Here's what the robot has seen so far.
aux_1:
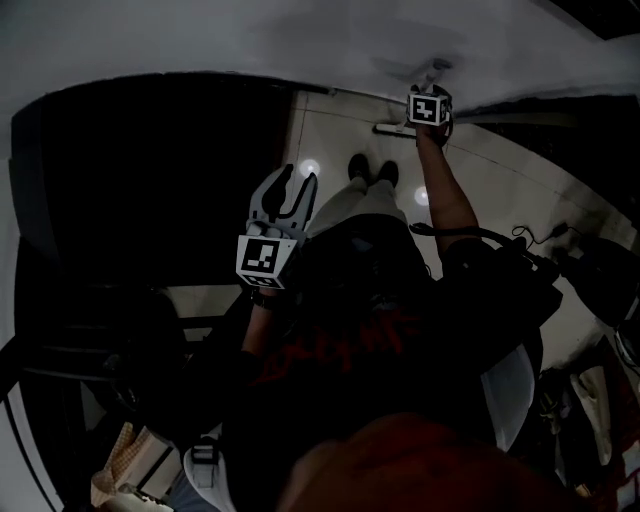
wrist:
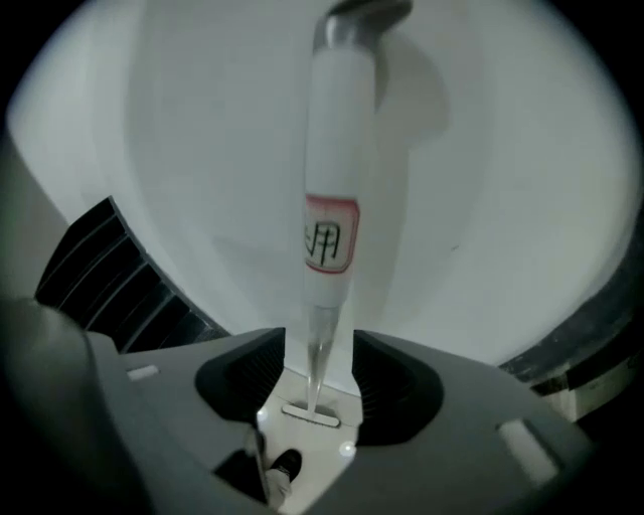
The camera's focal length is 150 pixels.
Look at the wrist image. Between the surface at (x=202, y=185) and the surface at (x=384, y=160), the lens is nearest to the surface at (x=384, y=160).
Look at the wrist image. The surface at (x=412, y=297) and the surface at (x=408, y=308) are 0.4 inches apart.
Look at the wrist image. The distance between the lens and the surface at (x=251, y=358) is 2.4 inches.
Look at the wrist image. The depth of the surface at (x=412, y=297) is 3.6 inches.
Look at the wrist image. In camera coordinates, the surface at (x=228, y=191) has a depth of 3.8 inches.
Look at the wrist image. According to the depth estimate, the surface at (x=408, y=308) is 3.8 inches from the camera.
